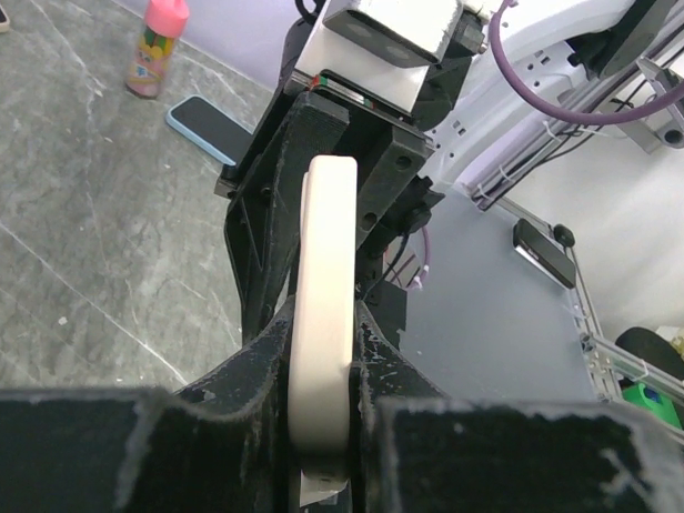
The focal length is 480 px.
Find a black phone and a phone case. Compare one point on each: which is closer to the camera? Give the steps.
Black phone: at (533, 245), depth ~ 90.6 cm
Phone case: at (173, 123), depth ~ 59.1 cm
Comparison: 59.1 < 90.6
Answer: phone case
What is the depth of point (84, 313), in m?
0.409
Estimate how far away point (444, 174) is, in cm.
53.7
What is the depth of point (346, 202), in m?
0.111
